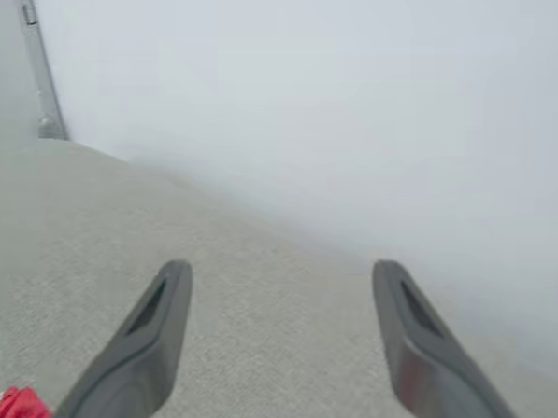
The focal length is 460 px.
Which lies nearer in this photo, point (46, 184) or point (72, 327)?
point (72, 327)

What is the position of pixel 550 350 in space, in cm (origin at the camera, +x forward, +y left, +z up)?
(49.5, -30.2, -15.7)

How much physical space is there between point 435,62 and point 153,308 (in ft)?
1.500

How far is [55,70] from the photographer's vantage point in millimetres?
985

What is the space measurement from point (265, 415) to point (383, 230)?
0.340 meters

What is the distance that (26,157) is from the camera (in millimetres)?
622

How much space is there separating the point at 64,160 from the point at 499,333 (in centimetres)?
59.4

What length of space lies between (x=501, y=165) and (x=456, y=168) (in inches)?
1.79

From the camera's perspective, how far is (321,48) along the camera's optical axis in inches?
21.80

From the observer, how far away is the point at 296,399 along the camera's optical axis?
309 millimetres

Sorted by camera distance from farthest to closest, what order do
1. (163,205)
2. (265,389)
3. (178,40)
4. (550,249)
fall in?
(178,40), (163,205), (550,249), (265,389)

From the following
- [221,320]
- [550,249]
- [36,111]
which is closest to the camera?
[221,320]

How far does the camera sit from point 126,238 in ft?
1.526

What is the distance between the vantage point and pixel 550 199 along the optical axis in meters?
0.450

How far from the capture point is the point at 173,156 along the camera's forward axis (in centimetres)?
82.4

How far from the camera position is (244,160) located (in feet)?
2.299

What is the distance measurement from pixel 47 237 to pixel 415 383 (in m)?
0.454

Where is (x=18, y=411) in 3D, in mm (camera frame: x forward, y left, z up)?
(226, 136, -105)

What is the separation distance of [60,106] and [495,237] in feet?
3.085

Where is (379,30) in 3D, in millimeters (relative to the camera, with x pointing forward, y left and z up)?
(503, -106, 190)

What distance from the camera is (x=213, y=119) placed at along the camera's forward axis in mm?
715

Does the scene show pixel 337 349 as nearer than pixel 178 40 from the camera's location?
Yes

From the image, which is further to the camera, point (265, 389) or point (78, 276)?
point (78, 276)
